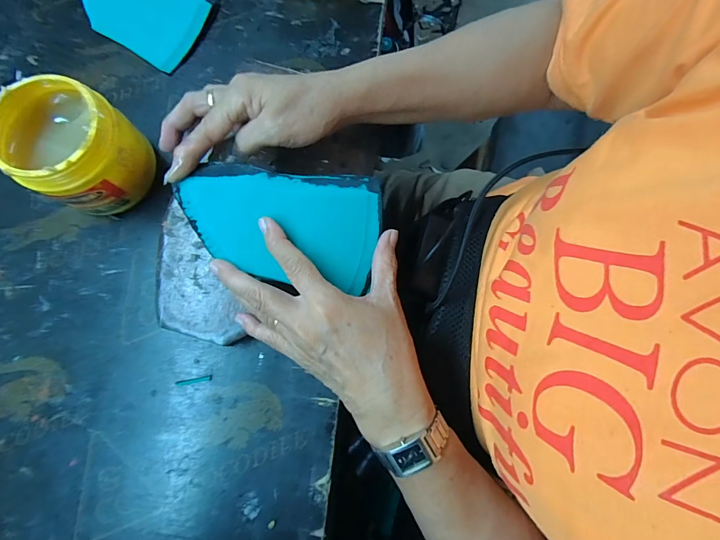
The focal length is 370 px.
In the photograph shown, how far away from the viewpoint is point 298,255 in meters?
0.260

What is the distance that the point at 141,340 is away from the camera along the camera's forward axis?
33.6 centimetres

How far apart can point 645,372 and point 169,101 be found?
0.450 m

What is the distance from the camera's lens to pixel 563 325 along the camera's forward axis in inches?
8.31

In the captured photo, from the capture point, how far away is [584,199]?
213 mm

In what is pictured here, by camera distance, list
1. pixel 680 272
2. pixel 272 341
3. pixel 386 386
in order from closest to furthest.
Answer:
pixel 680 272 → pixel 386 386 → pixel 272 341

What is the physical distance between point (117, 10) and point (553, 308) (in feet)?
1.677

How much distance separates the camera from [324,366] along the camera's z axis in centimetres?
24.9

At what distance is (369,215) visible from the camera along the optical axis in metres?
0.286

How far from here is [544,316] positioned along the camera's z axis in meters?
0.223

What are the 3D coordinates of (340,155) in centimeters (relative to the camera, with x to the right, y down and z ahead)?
(-1.8, -10.9, 34.7)

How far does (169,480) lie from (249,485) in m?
0.069

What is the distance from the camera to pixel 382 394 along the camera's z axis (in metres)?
0.239

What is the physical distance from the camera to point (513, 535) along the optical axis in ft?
0.834

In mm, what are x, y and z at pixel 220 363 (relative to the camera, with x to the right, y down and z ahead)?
(-127, 85, 332)

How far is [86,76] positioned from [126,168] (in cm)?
16.5

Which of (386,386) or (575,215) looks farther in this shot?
(386,386)

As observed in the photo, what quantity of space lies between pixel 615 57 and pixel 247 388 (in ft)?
1.229

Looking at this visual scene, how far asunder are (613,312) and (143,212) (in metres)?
0.395

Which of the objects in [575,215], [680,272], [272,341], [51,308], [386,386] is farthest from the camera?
[51,308]

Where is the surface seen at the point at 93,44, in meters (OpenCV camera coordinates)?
(-0.287, -0.243, 0.394)

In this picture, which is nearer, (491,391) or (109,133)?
(491,391)

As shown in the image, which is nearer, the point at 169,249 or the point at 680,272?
the point at 680,272
